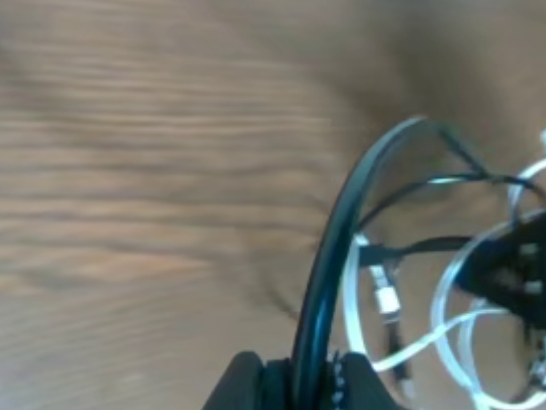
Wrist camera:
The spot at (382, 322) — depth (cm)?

48.1 cm

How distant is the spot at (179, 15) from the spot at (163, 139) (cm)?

8.3 cm

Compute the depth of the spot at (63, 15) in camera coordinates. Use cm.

36.1 cm

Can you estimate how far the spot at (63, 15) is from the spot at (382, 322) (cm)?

29.9 cm

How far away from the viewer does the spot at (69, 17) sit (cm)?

36.2 cm

